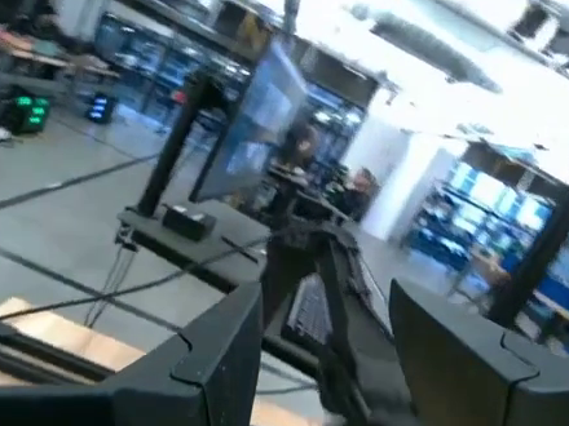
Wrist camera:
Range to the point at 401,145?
203.0 inches
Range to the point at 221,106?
42.7 inches
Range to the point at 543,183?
195.8 inches
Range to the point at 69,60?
189.2 inches
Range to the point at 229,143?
38.7 inches
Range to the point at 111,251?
117.5 inches
